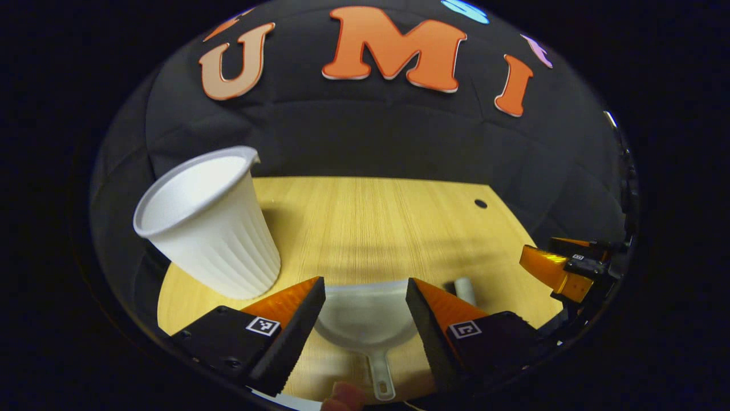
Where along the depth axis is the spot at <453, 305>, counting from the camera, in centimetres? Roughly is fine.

Estimated at 9 cm.

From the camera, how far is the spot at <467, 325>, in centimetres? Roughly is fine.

Its depth is about 6 cm.

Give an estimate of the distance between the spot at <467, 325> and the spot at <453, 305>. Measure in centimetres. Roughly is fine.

Roughly 3 cm.

